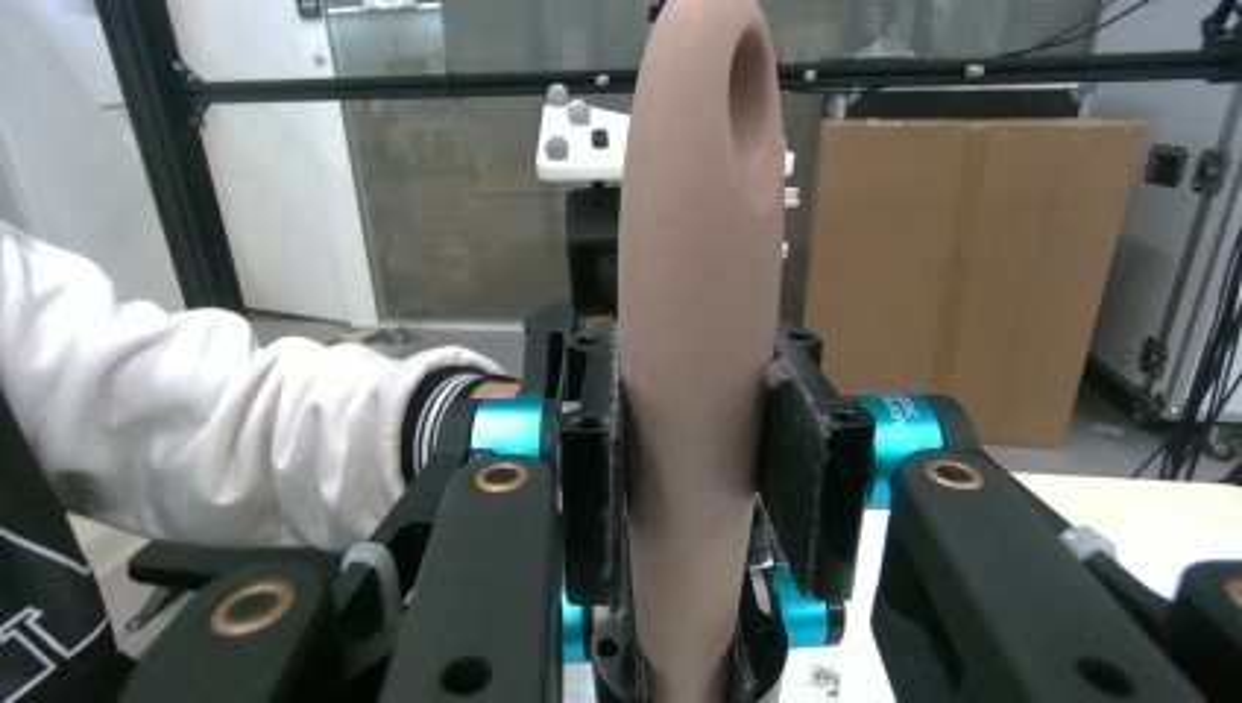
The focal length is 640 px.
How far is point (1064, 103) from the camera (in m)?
1.677
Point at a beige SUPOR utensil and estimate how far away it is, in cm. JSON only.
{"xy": [704, 156], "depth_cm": 7.9}
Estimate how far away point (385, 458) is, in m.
0.307
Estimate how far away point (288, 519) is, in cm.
35.6
